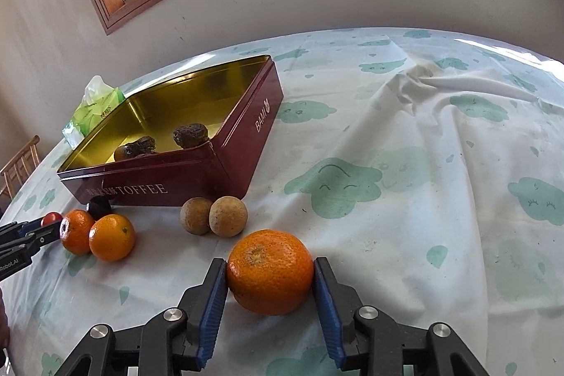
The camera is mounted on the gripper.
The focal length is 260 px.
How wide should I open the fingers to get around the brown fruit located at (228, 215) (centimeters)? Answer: Around 2.3 cm.
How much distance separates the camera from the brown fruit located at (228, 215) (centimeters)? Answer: Around 14.7 cm.
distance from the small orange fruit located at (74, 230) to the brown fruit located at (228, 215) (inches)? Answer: Around 5.8 in.
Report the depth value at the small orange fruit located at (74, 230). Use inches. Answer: Around 6.7 in.
